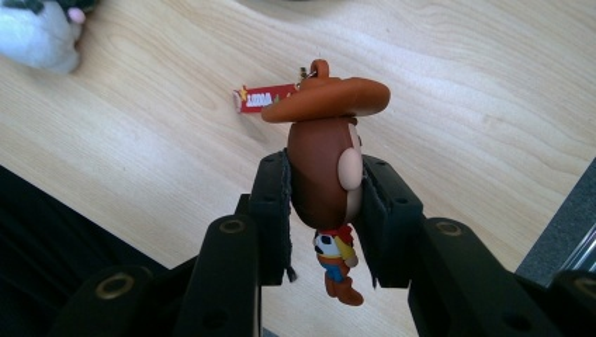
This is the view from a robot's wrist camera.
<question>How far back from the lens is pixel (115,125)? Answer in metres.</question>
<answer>0.248 metres from the camera.</answer>
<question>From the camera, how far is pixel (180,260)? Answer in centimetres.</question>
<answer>About 25.3 centimetres from the camera.</answer>
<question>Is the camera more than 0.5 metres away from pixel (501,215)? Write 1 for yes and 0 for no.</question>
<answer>0</answer>
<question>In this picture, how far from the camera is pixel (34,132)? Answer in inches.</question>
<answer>Maybe 9.8 inches.</answer>
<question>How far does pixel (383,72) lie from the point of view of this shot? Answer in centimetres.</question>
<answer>I'd estimate 23.9 centimetres.</answer>
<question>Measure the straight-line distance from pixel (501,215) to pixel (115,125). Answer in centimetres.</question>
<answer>Roughly 32.1 centimetres.</answer>
